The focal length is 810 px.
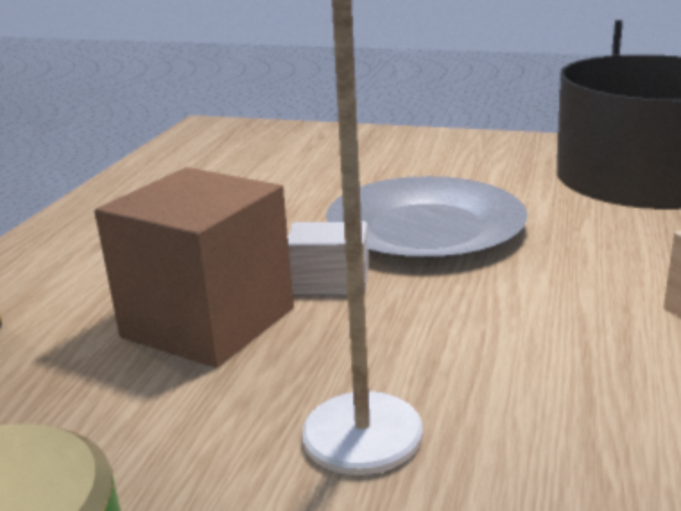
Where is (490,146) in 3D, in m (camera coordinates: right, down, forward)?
(0.157, -0.114, 0.835)

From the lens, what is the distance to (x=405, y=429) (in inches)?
16.33

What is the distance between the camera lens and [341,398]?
44.2 centimetres

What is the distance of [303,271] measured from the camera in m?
0.556

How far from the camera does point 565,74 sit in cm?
73.4

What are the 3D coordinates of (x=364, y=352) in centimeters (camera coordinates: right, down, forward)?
(1.2, 4.8, 39.7)

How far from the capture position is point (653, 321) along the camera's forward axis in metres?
0.508

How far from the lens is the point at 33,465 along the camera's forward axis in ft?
0.824

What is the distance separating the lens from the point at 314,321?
1.748 ft

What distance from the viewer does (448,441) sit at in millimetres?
416

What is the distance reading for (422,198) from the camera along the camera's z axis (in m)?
0.697
